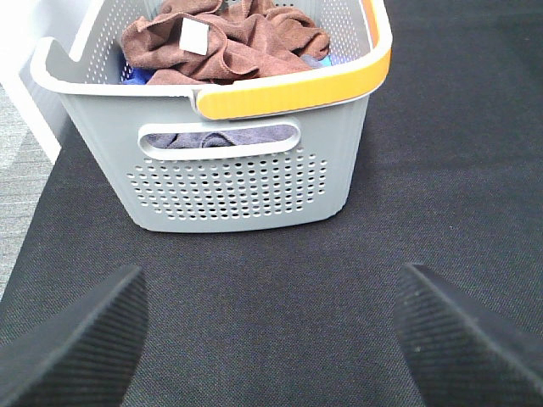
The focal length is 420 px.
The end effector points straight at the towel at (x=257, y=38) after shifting 0.01 meters left and 0.06 meters up.
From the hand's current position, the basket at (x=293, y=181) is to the right.
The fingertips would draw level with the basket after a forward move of 0.24 meters.
